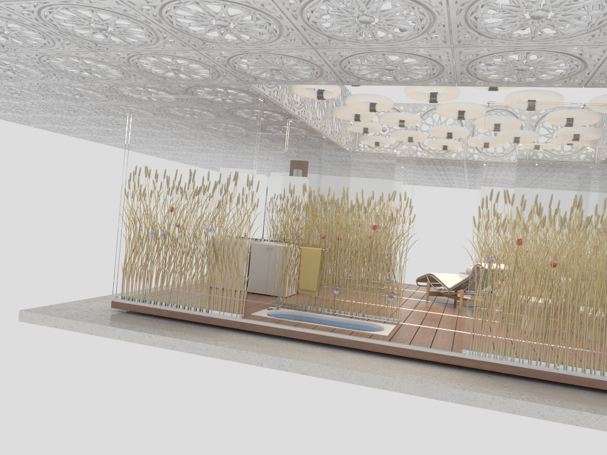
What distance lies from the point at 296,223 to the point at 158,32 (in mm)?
3309

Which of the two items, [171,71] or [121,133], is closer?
[171,71]

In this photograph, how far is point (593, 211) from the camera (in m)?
5.05

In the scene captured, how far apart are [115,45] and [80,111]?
15.6 feet

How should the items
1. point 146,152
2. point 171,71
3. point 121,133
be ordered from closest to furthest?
point 171,71
point 146,152
point 121,133

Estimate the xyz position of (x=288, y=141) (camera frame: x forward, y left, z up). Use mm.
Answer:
(7338, 211, 1196)

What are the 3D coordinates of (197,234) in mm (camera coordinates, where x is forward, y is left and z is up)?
(6352, 1279, -82)

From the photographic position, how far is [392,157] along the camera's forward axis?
6889 mm

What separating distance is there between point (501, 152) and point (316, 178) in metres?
2.63

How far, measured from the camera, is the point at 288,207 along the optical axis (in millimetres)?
7327

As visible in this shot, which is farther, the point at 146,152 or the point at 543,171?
the point at 146,152

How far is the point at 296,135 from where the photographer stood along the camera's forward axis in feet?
23.9

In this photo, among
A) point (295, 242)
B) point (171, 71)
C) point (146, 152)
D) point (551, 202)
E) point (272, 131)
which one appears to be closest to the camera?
point (551, 202)

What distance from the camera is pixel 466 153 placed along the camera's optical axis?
37.6 ft

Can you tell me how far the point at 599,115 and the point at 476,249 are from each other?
5.64 feet

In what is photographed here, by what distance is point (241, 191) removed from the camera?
20.3ft

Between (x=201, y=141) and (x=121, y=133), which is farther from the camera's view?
(x=121, y=133)

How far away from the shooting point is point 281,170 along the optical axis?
28.5 feet

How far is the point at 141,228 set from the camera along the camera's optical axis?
6.60 metres

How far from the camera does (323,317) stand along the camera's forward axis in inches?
270

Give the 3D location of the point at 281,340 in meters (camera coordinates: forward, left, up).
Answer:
(5.99, 0.25, -1.29)

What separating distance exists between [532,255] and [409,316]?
2586 mm

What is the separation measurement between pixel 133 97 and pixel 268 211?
2.95 m
